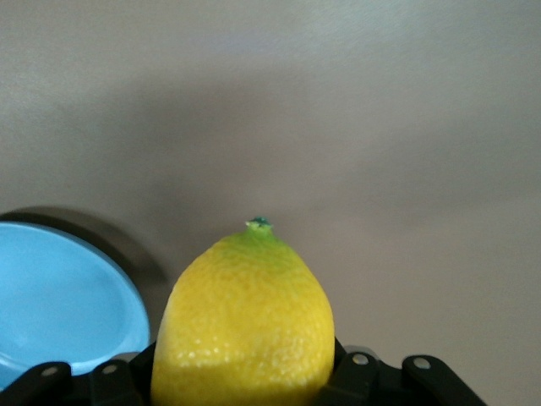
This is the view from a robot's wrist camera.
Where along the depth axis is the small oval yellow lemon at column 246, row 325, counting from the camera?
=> 10.0 centimetres
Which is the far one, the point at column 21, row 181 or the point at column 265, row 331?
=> The point at column 21, row 181
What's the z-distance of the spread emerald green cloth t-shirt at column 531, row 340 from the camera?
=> No spread emerald green cloth t-shirt in this image
